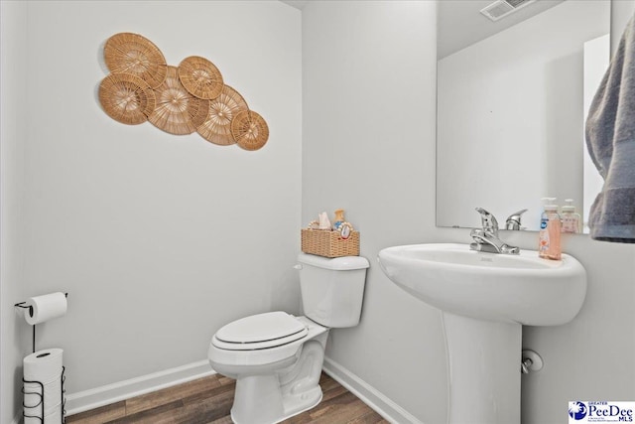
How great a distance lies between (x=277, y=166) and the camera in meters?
2.15

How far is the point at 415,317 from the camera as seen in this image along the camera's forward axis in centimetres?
140

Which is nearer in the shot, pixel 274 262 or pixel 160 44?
pixel 160 44

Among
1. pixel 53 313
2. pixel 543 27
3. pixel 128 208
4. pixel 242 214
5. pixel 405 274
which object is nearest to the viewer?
pixel 405 274

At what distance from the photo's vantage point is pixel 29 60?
1429 millimetres

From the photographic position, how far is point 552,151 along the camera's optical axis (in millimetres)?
1012

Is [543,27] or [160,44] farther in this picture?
[160,44]

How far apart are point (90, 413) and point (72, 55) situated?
176cm

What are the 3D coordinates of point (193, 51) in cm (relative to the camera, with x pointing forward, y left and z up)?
(183, 73, 95)

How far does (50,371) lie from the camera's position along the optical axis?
4.34 feet

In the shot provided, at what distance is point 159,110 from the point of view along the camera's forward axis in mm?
1727

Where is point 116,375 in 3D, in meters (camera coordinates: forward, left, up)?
(1.63, 1.06, -0.86)

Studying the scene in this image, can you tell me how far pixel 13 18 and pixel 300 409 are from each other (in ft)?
7.01

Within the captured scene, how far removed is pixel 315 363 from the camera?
1723mm

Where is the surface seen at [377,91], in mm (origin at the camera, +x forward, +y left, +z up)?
(1604, -312, 624)

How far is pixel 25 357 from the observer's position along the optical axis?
1.34m

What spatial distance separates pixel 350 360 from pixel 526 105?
60.2 inches

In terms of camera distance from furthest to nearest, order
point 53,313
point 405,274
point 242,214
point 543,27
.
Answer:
point 242,214 > point 53,313 > point 543,27 > point 405,274

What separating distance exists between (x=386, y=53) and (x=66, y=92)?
1.59 m

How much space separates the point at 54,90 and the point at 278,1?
4.88 feet

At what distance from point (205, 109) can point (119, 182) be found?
25.0 inches

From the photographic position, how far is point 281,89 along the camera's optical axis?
2168 mm
